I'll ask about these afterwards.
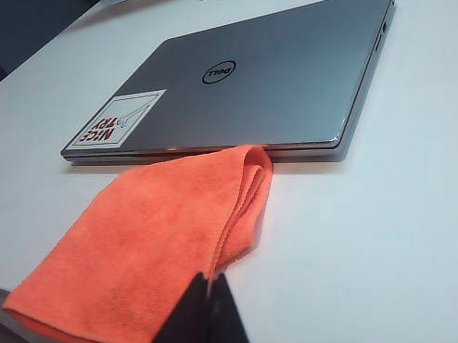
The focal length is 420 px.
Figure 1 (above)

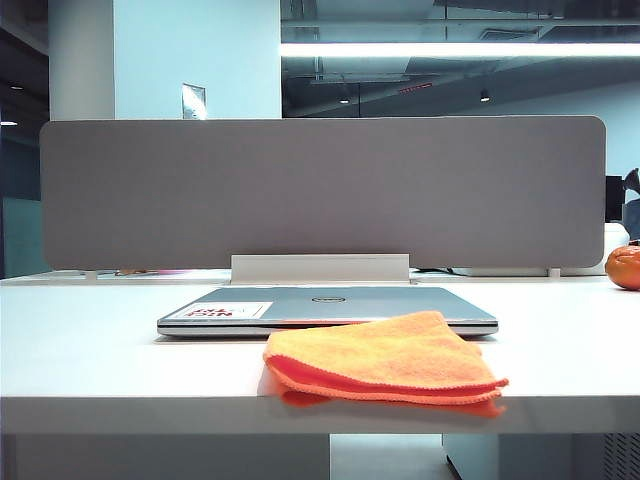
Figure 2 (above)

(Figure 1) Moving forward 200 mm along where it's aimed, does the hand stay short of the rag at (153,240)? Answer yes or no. no
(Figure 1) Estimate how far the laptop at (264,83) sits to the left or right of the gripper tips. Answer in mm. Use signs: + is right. 15
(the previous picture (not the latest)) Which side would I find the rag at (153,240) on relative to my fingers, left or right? left
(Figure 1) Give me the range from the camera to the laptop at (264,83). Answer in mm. 380
